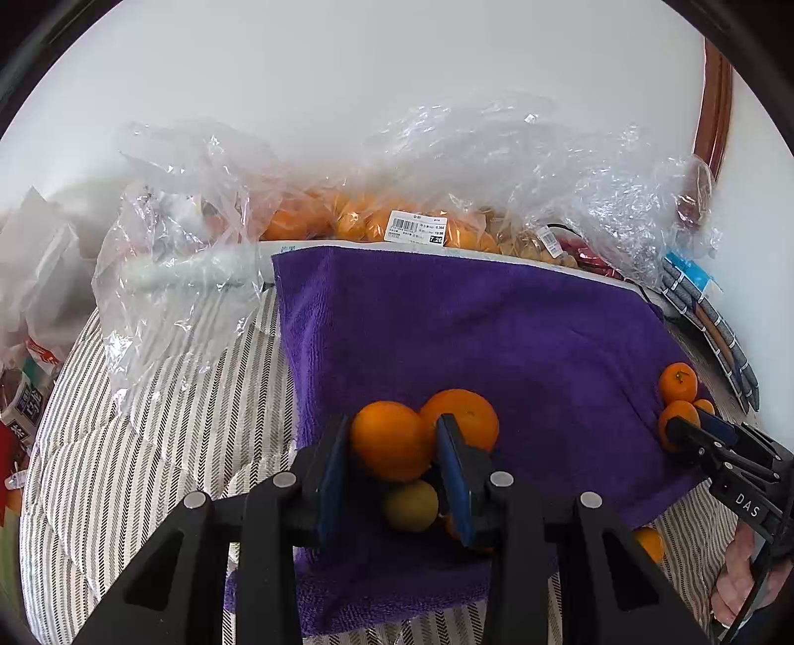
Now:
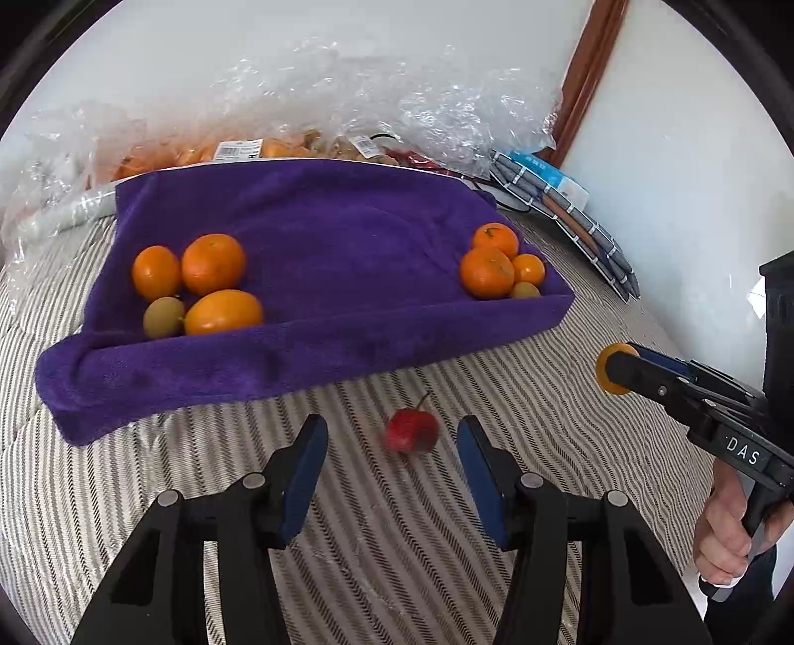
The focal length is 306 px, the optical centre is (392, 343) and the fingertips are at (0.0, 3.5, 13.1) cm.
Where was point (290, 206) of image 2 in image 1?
[498, 325]
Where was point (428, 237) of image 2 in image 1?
[628, 378]
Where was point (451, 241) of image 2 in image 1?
[645, 382]
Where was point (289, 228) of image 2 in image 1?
[504, 360]
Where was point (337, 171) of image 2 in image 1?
[542, 284]
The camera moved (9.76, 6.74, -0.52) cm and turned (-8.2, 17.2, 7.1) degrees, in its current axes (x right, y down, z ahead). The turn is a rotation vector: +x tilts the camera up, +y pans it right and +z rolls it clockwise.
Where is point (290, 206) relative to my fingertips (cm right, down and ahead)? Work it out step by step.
Match in image 1: (498, 325)
Lens distortion: too large to triangulate
Depth by eye ≈ 23.6 cm
Right of the camera ≈ -8.9 cm
Down from the camera ≈ -12.0 cm
From the fingertips = (right, down, depth) - fingertips = (-8.9, -12.0, 23.6) - (0.0, 3.5, 13.1) = (-8.9, -15.5, 10.5) cm
Would the fingertips close on that exact spot? no
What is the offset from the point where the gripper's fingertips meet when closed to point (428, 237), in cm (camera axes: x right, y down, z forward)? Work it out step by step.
Match in image 1: (628, 378)
Lens distortion: too large to triangulate
Depth by eye ≈ 25.2 cm
Right of the camera ≈ 3.1 cm
Down from the camera ≈ -9.2 cm
From the fingertips = (right, down, depth) - fingertips = (3.1, -9.2, 25.2) - (0.0, 3.5, 13.1) = (3.1, -12.7, 12.1) cm
Would the fingertips close on that exact spot? no
